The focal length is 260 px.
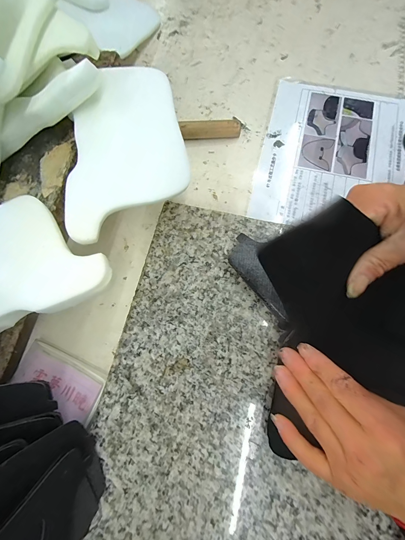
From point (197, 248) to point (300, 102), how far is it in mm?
258

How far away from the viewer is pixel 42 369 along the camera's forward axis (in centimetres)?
25.7

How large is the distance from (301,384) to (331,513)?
0.363 ft

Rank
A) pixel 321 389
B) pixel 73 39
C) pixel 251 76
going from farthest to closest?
pixel 251 76
pixel 73 39
pixel 321 389

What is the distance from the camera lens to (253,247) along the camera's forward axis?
0.855ft

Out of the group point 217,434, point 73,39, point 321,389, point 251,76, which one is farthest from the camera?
point 251,76

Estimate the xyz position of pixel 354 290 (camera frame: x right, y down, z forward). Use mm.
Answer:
(117, 16, 199)

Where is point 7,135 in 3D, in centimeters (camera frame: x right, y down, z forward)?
(-20.8, -14.4, 27.6)

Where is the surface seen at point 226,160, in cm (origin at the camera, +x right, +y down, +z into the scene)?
(3.2, -14.3, 33.8)

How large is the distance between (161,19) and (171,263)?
16.54 inches

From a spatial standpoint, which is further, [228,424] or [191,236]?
[191,236]

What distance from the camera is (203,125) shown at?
339 millimetres

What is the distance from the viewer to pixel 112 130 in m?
0.267

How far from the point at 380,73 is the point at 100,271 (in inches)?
18.15

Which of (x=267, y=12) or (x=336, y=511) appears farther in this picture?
(x=267, y=12)

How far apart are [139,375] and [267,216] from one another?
0.227 meters

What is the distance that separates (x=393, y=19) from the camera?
1.275ft

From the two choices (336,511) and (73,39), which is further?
(73,39)

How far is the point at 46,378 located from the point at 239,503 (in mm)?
209

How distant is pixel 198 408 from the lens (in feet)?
0.785

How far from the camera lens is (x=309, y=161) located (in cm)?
33.1

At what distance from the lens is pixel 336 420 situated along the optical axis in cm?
18.7

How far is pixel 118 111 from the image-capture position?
0.901 ft
